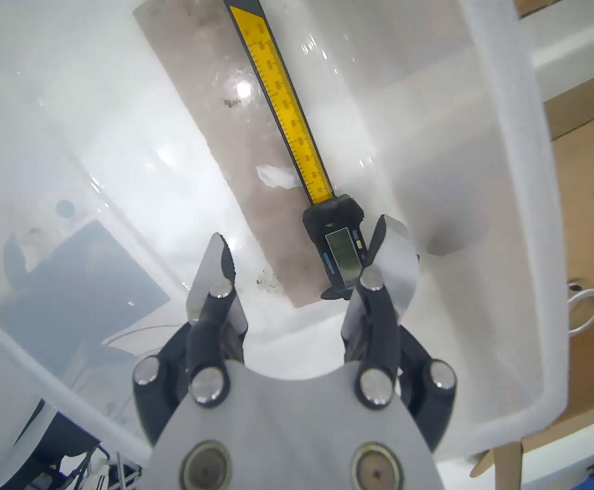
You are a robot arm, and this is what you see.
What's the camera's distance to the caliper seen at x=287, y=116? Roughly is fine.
about 12 centimetres

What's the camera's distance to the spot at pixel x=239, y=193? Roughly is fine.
about 15 centimetres

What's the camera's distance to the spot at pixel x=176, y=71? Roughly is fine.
about 12 centimetres

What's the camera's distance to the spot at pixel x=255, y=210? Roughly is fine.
about 15 centimetres

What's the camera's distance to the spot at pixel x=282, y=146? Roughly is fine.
about 13 centimetres

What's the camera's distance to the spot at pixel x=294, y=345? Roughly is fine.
about 20 centimetres

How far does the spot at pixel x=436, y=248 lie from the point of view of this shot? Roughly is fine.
about 16 centimetres

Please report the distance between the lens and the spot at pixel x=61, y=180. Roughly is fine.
about 15 centimetres

